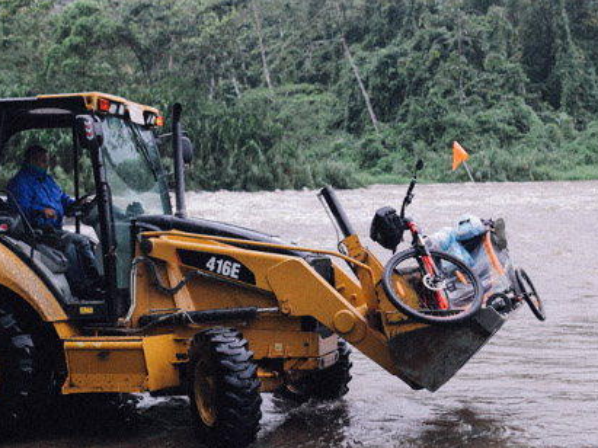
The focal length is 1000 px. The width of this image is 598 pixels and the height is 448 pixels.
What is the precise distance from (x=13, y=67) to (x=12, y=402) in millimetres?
35203

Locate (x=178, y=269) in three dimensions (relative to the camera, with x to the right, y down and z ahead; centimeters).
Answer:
(-79, 30, 658)

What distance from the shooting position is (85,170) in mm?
7237

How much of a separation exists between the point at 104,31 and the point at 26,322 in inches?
1280

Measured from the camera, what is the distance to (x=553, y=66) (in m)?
46.4

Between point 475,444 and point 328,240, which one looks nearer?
point 475,444

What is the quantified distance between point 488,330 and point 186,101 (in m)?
29.0

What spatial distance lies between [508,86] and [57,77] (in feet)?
62.9

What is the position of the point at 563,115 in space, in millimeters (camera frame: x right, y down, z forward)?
(11532, -4723, 43025)

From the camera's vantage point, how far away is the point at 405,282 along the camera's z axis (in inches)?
248

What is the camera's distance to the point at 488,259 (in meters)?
6.53

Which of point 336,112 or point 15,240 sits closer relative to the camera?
point 15,240

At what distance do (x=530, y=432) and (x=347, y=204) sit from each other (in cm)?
2061

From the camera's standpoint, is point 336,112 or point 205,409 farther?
point 336,112

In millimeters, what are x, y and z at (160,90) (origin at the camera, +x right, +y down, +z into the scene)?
(-5005, -4835, 36598)

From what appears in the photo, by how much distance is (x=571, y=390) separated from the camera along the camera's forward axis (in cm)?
754

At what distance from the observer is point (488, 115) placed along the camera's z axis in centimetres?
4070

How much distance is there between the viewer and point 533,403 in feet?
23.6

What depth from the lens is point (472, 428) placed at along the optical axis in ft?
21.7

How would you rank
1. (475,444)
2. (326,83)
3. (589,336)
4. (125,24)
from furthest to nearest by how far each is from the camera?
1. (326,83)
2. (125,24)
3. (589,336)
4. (475,444)

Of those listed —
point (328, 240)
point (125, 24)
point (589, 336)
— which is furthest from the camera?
point (125, 24)

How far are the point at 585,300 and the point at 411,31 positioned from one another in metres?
33.7

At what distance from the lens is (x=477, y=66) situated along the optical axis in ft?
143
